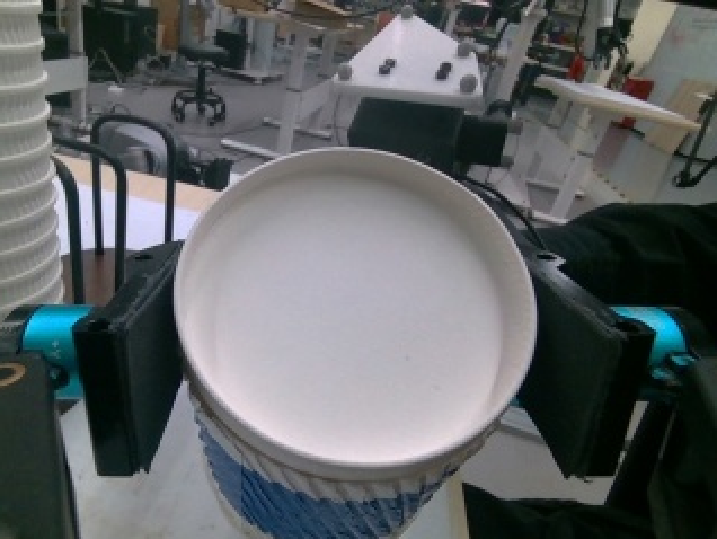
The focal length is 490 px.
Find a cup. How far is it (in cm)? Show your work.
Position in the image: (348, 328)
Edges: (181, 343), (533, 343)
Size in the image = 533 - 181 = 352 px
True size ≈ 5.8 cm
Depth = focal length * true size / size in the image = 490 * 5.8 / 352 = 8.1 cm
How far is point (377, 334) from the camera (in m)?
0.086
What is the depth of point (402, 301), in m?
0.089
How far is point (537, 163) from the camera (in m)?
3.304
